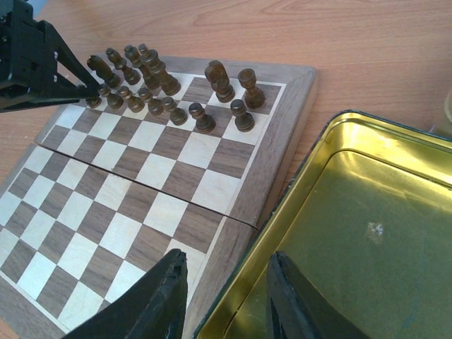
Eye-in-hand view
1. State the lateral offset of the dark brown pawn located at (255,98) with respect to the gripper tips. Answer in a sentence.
The side offset from the fingertips to the dark brown pawn located at (255,98) works out to 20 millimetres right.
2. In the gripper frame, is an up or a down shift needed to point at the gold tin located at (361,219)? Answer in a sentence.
For pointing at the gold tin located at (361,219), the required vertical shift in the gripper's own frame is down.
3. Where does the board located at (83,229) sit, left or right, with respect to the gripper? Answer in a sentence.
For alignment with the board located at (83,229), the direction of travel is left.
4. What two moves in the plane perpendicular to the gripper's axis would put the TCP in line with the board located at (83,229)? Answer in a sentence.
To line the gripper up with the board located at (83,229) in its own frame, it should move 124 millimetres left and 82 millimetres down.
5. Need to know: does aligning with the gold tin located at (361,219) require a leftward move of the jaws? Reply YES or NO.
NO
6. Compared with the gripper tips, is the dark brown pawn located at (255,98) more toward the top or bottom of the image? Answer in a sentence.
The dark brown pawn located at (255,98) is closer to the top edge than the gripper tips.
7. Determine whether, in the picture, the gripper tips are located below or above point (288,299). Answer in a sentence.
In the picture, the gripper tips are above point (288,299).
